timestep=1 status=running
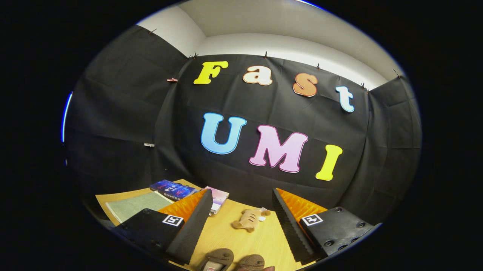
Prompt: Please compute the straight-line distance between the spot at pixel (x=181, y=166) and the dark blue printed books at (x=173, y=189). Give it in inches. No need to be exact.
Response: 16

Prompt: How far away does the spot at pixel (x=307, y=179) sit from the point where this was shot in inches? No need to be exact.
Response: 30

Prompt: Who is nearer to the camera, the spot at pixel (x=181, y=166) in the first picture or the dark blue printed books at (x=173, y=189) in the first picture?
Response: dark blue printed books at (x=173, y=189) in the first picture

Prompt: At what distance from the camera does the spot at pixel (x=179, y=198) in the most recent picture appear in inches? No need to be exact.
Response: 21

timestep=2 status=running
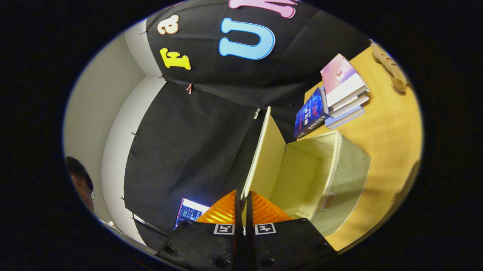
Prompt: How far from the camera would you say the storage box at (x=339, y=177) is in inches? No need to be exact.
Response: 6

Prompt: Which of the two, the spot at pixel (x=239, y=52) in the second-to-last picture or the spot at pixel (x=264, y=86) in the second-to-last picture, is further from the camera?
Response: spot at pixel (x=239, y=52) in the second-to-last picture

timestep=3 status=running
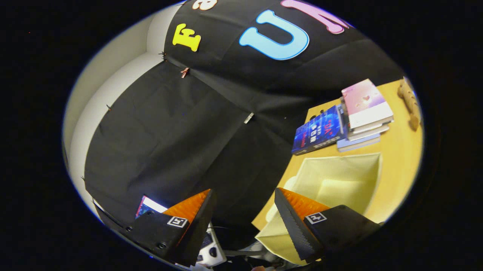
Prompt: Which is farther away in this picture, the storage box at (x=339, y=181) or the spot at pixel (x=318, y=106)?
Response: spot at pixel (x=318, y=106)

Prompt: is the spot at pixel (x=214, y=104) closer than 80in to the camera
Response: yes

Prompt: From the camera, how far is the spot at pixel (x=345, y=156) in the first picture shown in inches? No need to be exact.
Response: 29

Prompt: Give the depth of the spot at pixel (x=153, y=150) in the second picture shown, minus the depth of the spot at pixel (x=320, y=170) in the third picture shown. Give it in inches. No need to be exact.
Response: 28

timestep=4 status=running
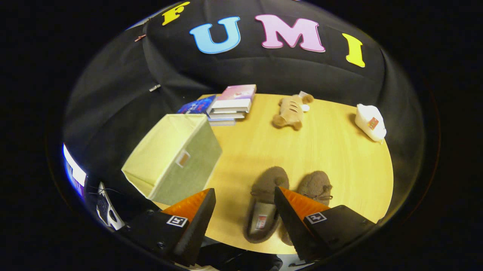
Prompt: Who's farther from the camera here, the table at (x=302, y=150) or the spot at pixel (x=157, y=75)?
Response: spot at pixel (x=157, y=75)

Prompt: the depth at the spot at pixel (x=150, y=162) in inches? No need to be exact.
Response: 13

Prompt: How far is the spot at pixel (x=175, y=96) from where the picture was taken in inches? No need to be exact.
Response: 36

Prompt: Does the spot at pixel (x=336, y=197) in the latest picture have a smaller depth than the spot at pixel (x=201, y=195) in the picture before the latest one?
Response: no

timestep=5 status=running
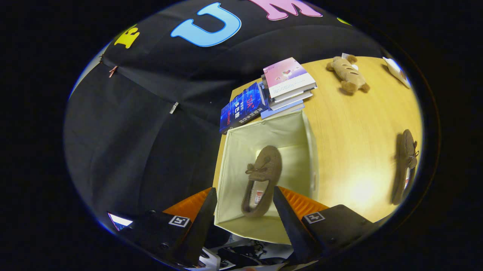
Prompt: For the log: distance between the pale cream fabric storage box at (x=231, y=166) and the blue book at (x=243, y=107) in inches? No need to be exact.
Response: 12

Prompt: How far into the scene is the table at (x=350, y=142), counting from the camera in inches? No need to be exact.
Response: 10

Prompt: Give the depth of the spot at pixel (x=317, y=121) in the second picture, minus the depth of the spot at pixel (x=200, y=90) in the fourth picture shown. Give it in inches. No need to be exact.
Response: -18

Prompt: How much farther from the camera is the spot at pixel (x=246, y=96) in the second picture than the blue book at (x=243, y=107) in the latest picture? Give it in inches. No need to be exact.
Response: 20

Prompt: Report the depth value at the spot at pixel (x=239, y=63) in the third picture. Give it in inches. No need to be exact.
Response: 26

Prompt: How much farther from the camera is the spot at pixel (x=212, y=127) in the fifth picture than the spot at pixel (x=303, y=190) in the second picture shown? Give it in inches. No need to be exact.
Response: 26

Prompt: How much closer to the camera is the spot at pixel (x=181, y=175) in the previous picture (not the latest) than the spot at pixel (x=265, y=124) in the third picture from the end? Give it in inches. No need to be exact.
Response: 28

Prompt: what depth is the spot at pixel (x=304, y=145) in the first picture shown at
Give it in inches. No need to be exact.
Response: 31

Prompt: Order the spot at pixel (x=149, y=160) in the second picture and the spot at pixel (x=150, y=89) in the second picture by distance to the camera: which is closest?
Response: spot at pixel (x=149, y=160) in the second picture

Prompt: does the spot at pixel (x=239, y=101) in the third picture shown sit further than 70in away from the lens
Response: no

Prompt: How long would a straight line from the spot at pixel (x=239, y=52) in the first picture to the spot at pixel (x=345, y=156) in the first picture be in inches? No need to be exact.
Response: 60

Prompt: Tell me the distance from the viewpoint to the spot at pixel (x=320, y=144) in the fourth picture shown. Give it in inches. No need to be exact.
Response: 15

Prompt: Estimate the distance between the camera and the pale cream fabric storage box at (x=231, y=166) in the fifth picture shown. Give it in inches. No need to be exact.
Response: 12

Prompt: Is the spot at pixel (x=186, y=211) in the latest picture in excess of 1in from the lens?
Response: yes

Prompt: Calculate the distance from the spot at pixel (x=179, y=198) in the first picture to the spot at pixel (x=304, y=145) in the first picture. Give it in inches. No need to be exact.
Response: 34

